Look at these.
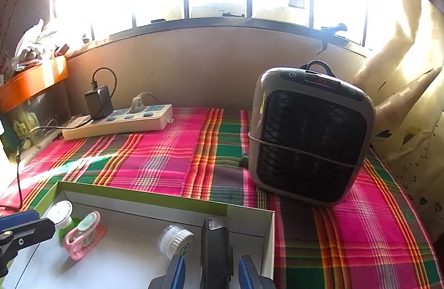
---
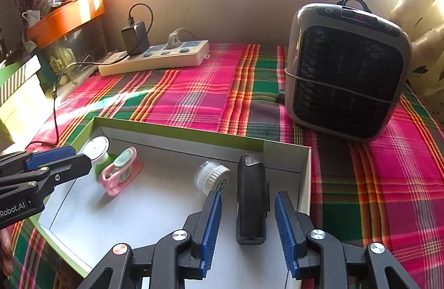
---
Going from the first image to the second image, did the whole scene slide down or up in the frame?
Up.
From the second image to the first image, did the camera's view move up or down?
Up.
